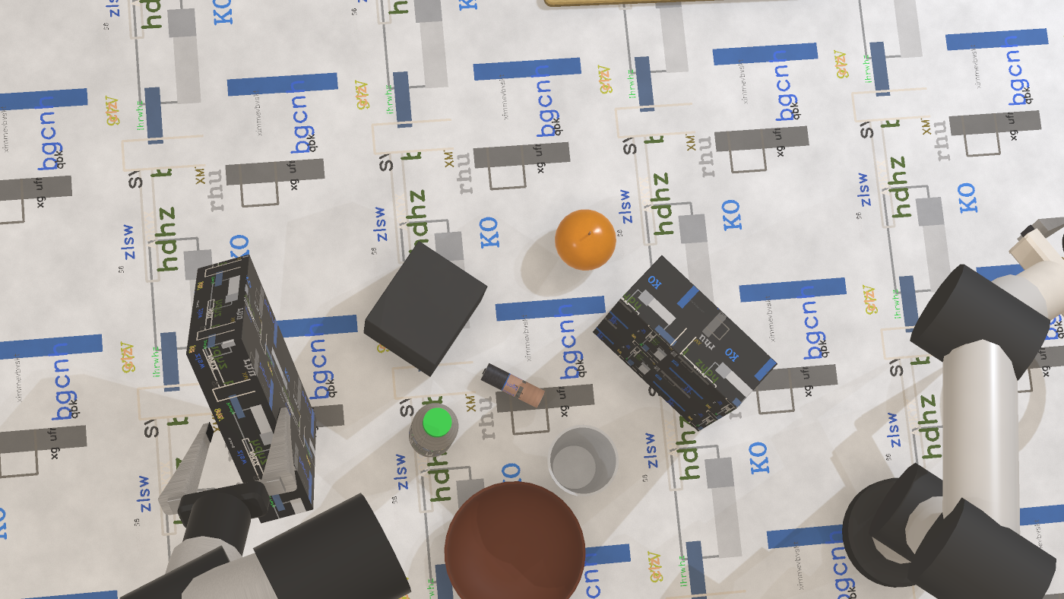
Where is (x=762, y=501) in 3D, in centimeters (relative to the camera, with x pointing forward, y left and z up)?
(228.0, -25.8, -22.6)

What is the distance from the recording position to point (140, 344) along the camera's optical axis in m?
2.24

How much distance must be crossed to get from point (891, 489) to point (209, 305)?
748mm

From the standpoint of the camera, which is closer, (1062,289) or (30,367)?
(1062,289)

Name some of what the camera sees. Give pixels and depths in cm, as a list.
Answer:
- box (250, 378): 200.0 cm

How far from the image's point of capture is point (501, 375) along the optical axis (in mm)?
2254

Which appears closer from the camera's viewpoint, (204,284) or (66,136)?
(204,284)

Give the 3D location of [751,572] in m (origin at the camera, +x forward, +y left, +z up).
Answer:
(2.265, -0.244, -0.304)

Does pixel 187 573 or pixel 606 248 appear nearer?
pixel 187 573

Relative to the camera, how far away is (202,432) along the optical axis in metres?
2.05

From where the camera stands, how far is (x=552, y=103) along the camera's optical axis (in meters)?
2.33

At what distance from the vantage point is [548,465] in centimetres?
217.9

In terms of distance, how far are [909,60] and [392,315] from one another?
0.69 meters

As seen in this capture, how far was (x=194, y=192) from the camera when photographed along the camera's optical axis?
7.465 ft

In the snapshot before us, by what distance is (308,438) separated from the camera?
2157 millimetres

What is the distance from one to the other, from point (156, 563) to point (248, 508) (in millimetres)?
318

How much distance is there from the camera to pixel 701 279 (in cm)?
231.7

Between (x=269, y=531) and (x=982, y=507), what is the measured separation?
30.97 inches
